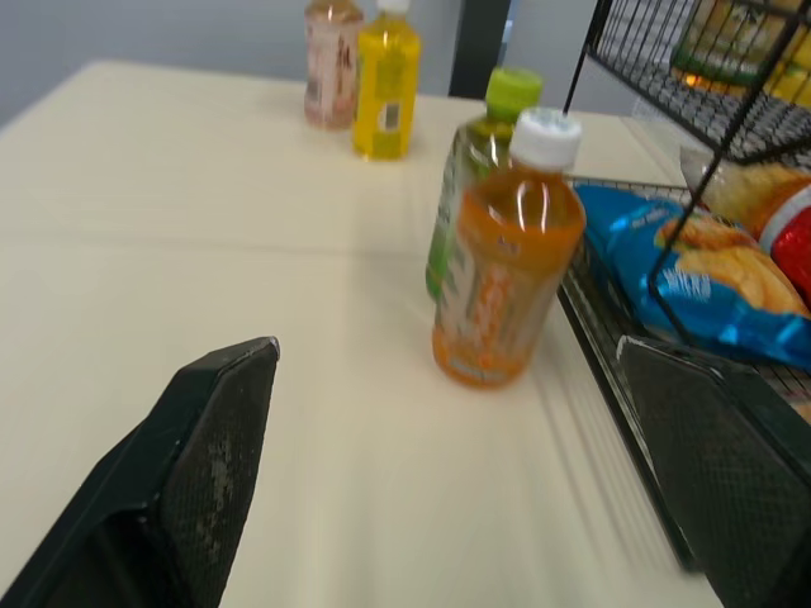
Query: For a vector drawn from the yellow bottle at pixel 389,44 to the green cap at pixel 513,89 in image coordinates, does its horizontal component point right or left?
Result: Right.
Query: Sweeping the gripper from the image's right edge toward its left edge, which object does it meet first, the green cap at pixel 513,89 or the yellow bottle at pixel 389,44?
Result: The green cap.
